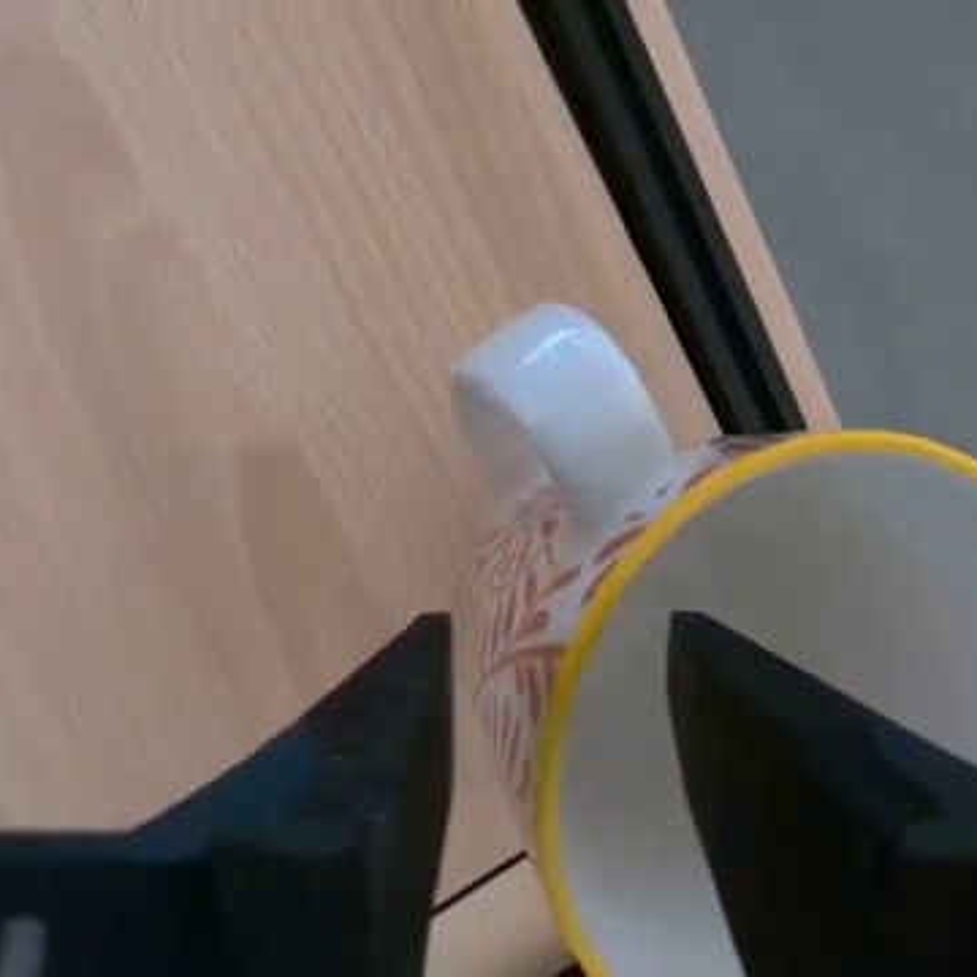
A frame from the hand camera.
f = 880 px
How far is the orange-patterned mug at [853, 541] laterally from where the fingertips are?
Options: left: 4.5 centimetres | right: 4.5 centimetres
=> right: 4.5 centimetres
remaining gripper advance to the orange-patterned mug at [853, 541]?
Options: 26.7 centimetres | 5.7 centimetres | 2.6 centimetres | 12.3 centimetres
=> 2.6 centimetres
